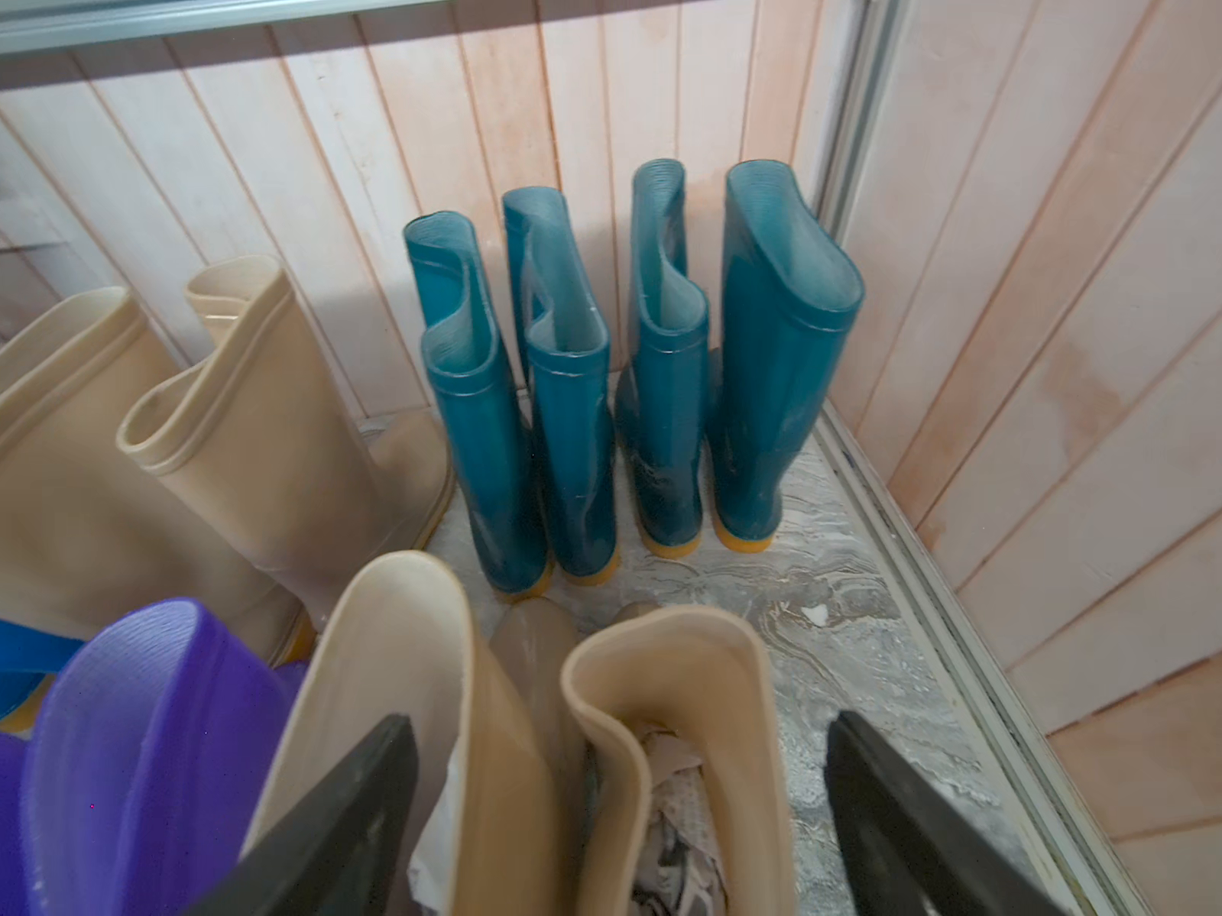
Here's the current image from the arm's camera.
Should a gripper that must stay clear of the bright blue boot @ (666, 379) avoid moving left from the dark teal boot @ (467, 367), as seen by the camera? No.
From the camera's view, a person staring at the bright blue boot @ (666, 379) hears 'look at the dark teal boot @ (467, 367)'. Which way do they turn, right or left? Left.
